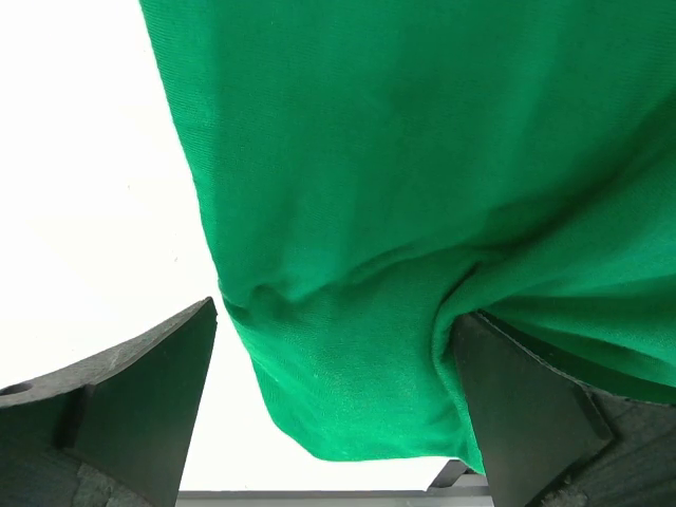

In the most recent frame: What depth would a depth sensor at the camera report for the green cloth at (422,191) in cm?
11.8
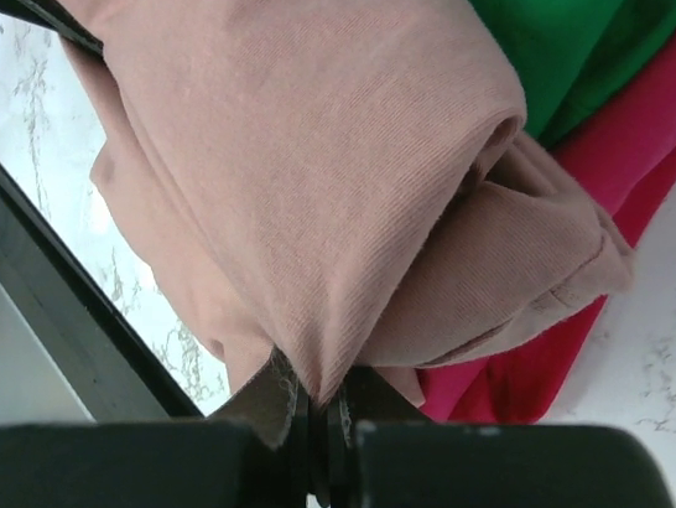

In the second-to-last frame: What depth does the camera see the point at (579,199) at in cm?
11.8
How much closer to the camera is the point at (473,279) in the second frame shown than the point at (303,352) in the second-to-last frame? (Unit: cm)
3.9
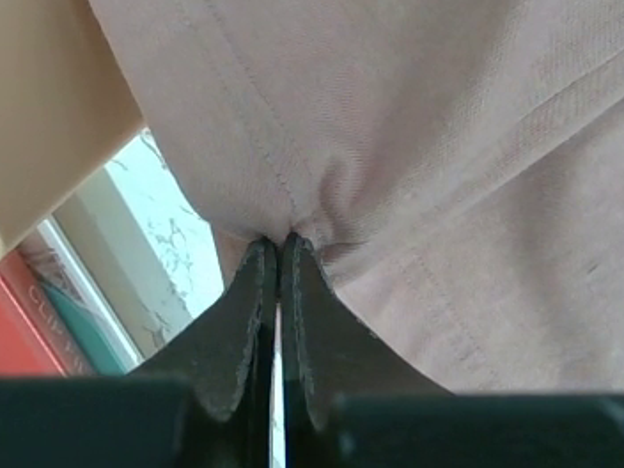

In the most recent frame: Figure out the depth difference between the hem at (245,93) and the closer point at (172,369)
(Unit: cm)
8.3
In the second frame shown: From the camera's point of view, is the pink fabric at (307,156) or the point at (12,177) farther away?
point at (12,177)
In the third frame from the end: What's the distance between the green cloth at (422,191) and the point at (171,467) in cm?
10.2
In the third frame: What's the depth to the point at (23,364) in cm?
21.8
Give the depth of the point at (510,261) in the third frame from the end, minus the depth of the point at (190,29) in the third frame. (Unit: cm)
-4.2
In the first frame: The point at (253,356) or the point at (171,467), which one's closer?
point at (171,467)
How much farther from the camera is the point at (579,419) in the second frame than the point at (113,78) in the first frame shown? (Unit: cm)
8.0
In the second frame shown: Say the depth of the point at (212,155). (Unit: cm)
13.0
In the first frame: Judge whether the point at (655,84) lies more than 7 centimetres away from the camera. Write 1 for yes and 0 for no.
1
